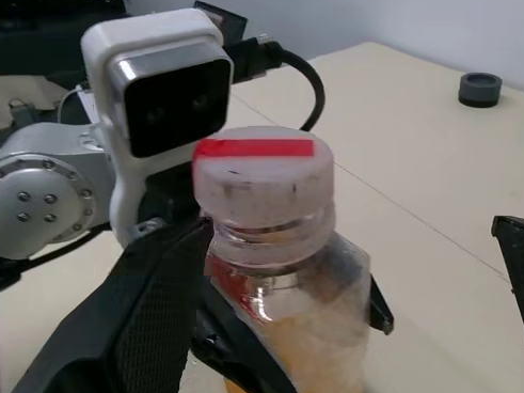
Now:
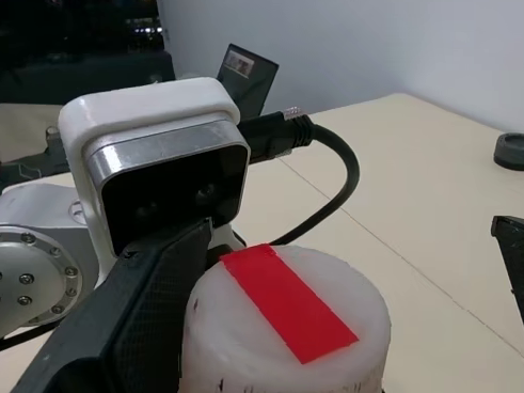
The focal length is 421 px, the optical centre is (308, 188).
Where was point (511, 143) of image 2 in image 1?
[473, 82]
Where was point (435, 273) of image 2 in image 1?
[407, 202]
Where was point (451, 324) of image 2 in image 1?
[422, 242]
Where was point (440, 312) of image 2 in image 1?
[411, 233]
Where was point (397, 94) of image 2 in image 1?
[365, 43]
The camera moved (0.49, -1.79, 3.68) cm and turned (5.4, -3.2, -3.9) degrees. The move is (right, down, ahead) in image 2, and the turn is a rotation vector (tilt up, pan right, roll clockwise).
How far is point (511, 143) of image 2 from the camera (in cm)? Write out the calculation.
In image 1: (473, 82)
Lens distortion: small
With the camera's turn undone = (473, 82) rotated by (-5.4, 3.2, 3.9) degrees = (503, 134)
Parallax in y = 134 - 143 = -9 px, too small to triangulate
Depth by eye: about 60.7 cm
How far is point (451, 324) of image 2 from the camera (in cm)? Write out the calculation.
In image 1: (422, 242)
Lens distortion: small
With the camera's turn undone = (422, 242) rotated by (-5.4, 3.2, 3.9) degrees = (444, 293)
Parallax in y = 293 - 324 = -31 px
Pixels from centre = 293 - 188 = 105 px
Depth = (focal length * move down - pixels from centre * move ahead) / parallax = (421 * (-1.79) - 105 * 3.68) / (-31) = (-753.59 - 386.4) / (-31) = -1139.99 / (-31) = 36.8 cm
